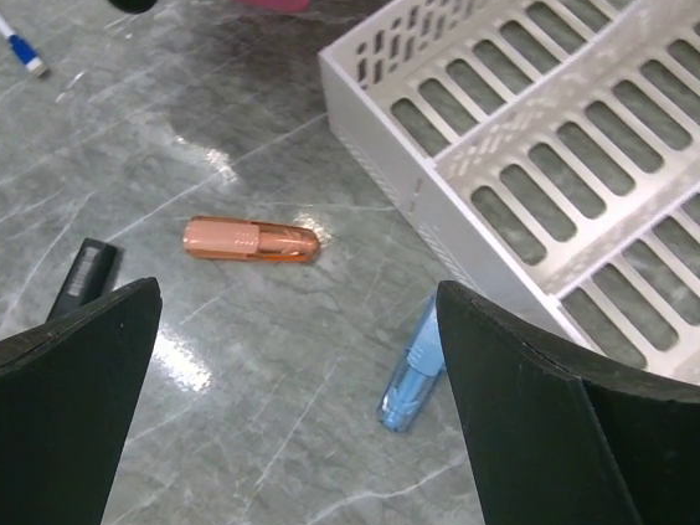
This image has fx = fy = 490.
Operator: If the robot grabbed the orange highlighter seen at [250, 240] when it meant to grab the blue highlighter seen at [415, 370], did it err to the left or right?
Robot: left
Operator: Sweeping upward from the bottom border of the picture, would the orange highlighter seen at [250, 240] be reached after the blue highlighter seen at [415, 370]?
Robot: yes
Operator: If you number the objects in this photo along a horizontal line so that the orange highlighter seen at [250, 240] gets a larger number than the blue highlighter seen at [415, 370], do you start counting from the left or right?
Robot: right
